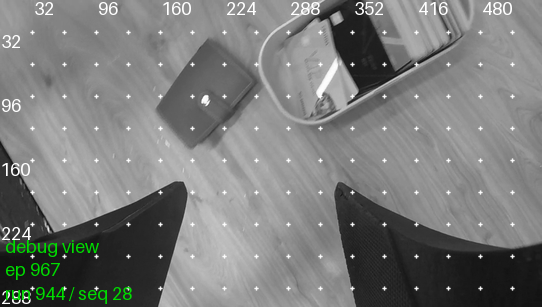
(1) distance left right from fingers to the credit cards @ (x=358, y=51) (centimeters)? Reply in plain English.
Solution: Laterally, the credit cards @ (x=358, y=51) lies away from the gripper tips by 9.1 cm to the right.
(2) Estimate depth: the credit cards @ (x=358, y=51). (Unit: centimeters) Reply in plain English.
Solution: The depth of the credit cards @ (x=358, y=51) is 26.2 cm.
